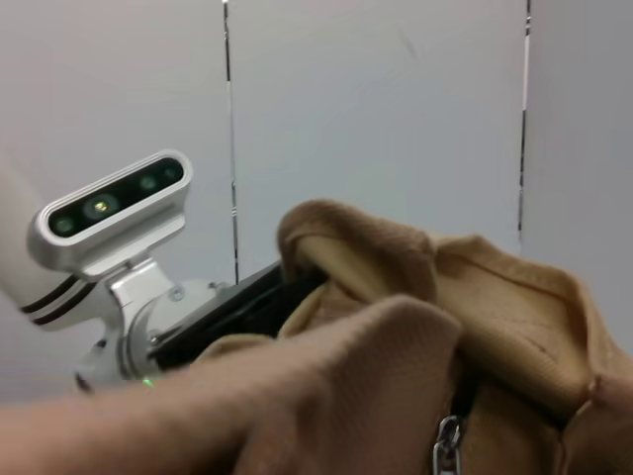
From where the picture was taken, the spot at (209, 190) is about 0.753m away.
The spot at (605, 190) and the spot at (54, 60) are 0.653m apart.
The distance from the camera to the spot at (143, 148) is 0.728m.
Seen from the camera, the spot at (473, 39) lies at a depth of 0.780m.
